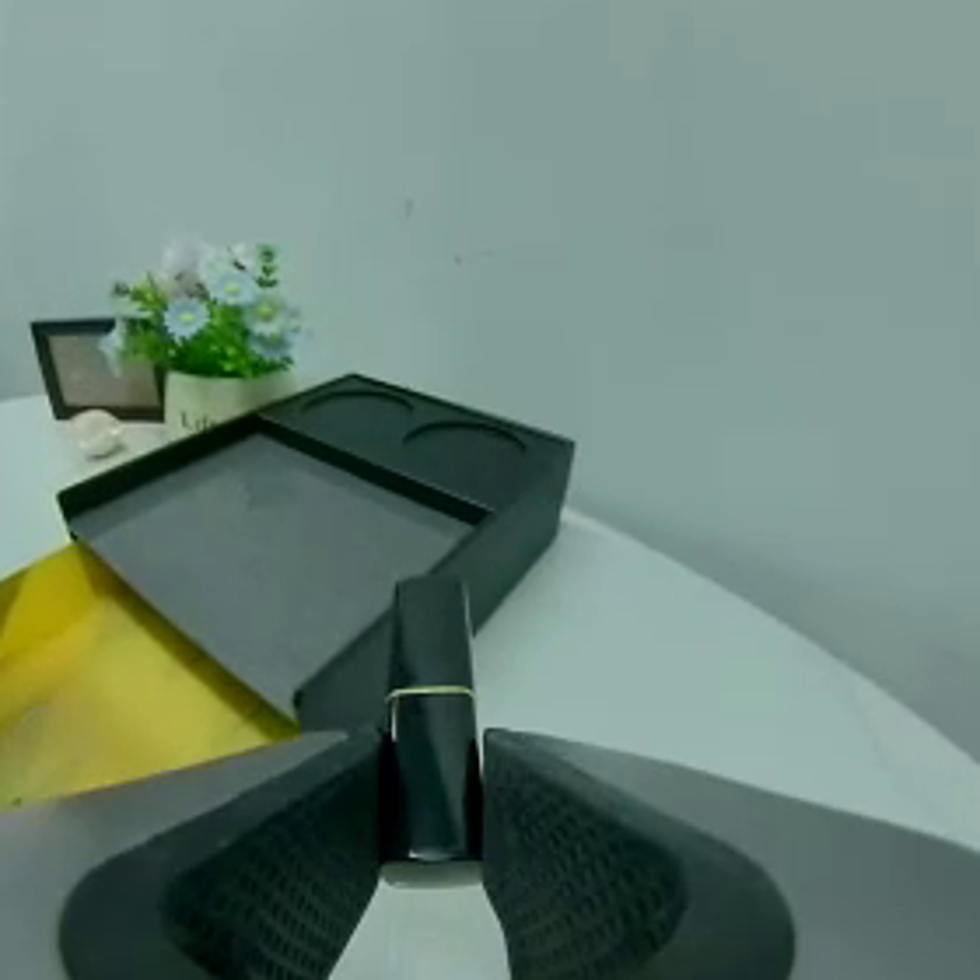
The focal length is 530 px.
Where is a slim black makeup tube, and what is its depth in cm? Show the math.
Position in the image: (428, 708)
Edge pixels: (390, 719), (477, 719)
Apparent size = 477 − 390 = 87 px
Physical size ≈ 2.1 cm
Distance = focal length × physical size ÷ apparent size = 530 × 2.1 ÷ 87 = 12.8 cm
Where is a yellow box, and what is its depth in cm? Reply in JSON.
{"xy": [36, 659], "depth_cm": 24.6}
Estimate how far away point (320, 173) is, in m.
0.467
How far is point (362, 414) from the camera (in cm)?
38.0
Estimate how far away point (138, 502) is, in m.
0.286
